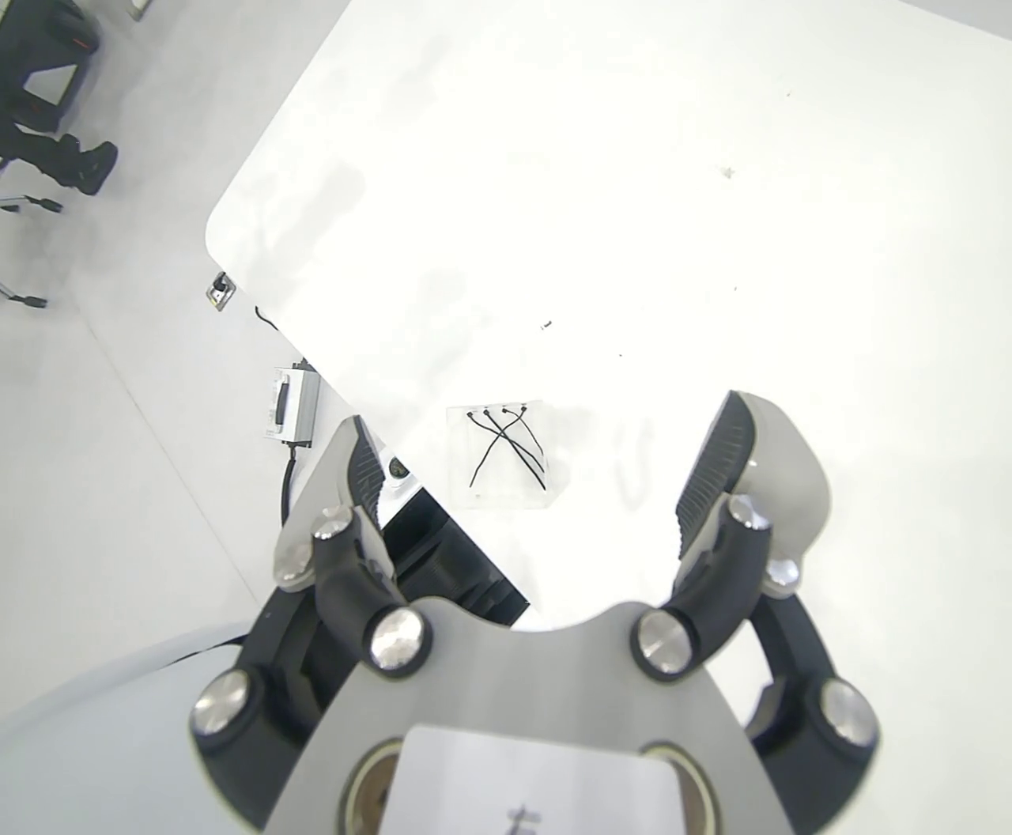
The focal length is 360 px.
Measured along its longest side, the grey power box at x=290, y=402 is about 0.28 metres.
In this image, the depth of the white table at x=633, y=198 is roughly 0.34 metres.
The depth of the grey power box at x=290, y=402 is 1.19 metres.
